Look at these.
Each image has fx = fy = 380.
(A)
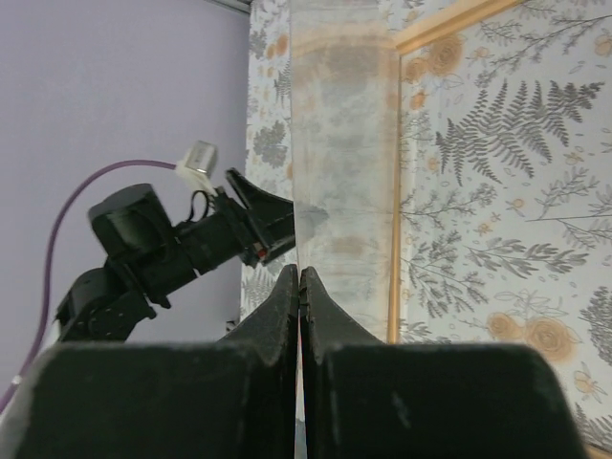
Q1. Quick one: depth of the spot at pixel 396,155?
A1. Approximately 47.2 cm

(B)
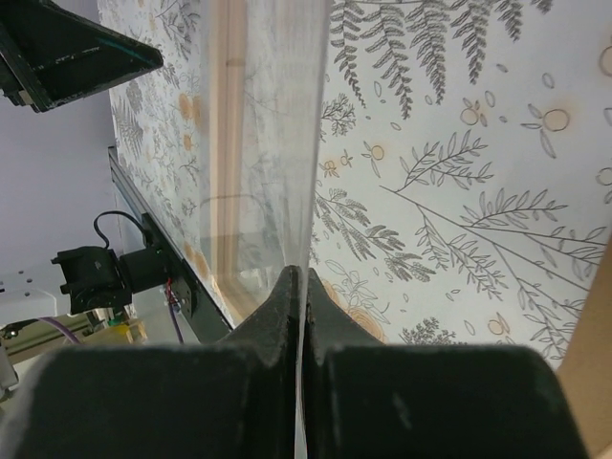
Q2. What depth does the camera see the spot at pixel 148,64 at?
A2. Approximately 26.6 cm

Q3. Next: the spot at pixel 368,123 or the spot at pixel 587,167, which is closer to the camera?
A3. The spot at pixel 587,167

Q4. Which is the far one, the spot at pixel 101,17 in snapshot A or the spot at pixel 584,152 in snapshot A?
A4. The spot at pixel 101,17 in snapshot A

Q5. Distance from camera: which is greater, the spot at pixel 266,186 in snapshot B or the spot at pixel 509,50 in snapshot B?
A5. The spot at pixel 266,186 in snapshot B

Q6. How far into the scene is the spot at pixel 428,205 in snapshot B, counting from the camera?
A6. Approximately 19.2 cm

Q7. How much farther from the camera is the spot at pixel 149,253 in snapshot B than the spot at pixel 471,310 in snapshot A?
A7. 17.7 cm

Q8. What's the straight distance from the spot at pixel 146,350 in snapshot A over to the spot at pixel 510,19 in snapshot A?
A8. Approximately 44.7 cm

